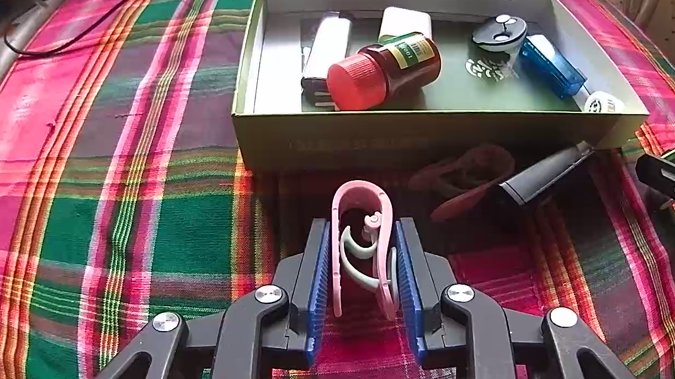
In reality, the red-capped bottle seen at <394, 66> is 2.8 centimetres wide.
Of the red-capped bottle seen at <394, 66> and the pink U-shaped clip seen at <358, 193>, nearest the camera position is the pink U-shaped clip.
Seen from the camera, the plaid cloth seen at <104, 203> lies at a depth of 13.3 centimetres.
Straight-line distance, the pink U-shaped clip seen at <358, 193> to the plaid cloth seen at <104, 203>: 12.8 centimetres.
